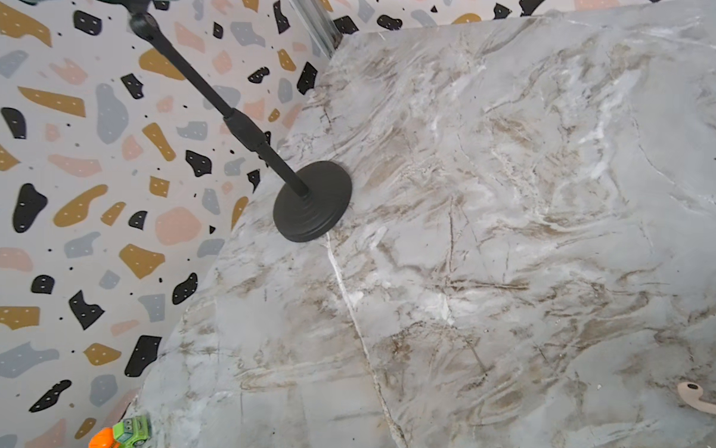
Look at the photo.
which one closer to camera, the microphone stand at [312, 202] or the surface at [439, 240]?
The surface at [439, 240].
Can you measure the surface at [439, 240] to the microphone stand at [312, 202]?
18.7 centimetres.
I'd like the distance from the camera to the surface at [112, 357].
59.8 centimetres.
